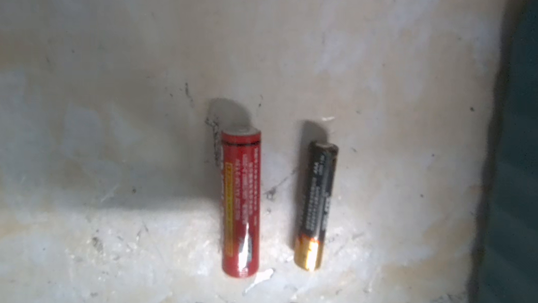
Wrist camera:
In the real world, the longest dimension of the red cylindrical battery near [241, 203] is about 1.8 inches.
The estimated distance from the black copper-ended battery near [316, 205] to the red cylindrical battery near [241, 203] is 1.0 inches.
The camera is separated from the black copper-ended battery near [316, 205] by 4.7 inches.
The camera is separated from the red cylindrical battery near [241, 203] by 4.4 inches.
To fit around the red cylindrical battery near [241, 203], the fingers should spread 0.5 inches.
